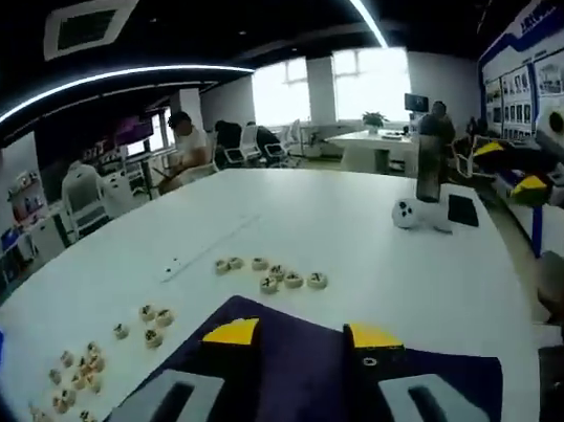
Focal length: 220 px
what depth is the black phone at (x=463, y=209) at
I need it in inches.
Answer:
The black phone at (x=463, y=209) sits about 16.7 inches away.
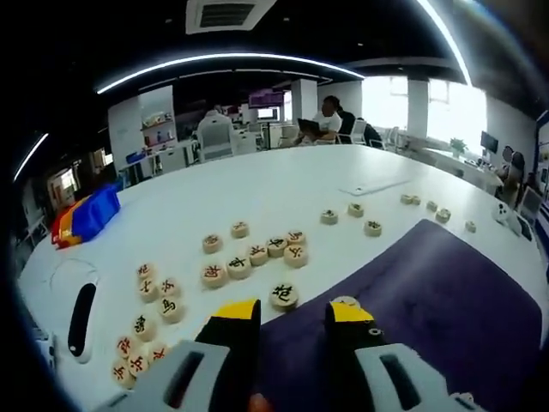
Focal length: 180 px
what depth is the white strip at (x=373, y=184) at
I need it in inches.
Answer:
The white strip at (x=373, y=184) sits about 16.1 inches away.
